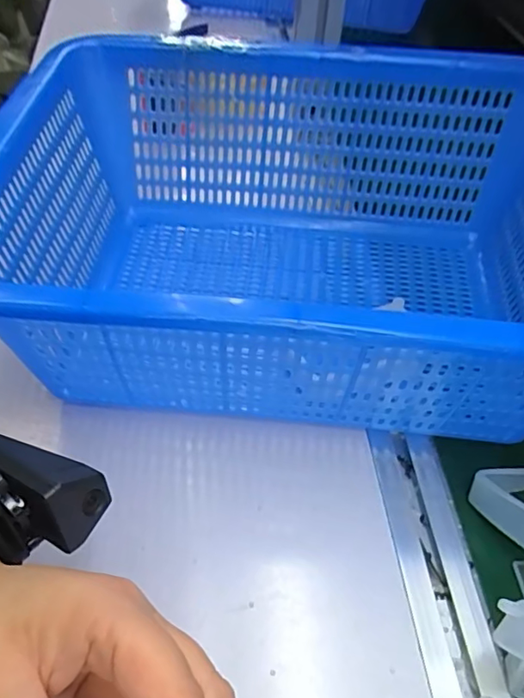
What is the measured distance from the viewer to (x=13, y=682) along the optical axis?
0.119 meters

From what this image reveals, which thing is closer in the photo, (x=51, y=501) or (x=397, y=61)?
(x=51, y=501)

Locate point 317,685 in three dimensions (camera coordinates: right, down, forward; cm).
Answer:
(2.9, 16.7, 23.0)

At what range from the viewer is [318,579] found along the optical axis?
275mm

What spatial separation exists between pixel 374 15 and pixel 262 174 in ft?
1.820

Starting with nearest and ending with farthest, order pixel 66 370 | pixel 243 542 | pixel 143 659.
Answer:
pixel 143 659 → pixel 243 542 → pixel 66 370

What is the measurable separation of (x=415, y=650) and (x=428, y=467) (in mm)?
123

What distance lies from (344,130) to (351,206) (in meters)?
0.057

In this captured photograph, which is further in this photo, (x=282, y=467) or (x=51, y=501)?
(x=282, y=467)

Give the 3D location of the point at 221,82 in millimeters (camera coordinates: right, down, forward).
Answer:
(-34, -184, 482)

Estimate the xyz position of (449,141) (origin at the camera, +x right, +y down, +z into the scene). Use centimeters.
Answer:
(14.2, -14.3, 49.4)

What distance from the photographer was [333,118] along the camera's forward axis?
1.625 feet

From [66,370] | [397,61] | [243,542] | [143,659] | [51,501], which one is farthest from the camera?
[397,61]

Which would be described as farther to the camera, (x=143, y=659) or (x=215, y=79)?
(x=215, y=79)

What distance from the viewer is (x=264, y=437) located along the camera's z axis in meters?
0.349

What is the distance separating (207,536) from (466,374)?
0.537 ft

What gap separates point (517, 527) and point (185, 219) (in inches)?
14.67

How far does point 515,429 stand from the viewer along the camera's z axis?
1.096 ft

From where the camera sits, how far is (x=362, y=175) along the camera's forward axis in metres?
0.511

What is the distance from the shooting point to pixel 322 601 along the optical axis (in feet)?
0.874

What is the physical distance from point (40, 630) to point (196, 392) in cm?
20.6

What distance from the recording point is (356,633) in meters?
0.254

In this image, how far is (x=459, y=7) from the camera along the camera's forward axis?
3.224 feet
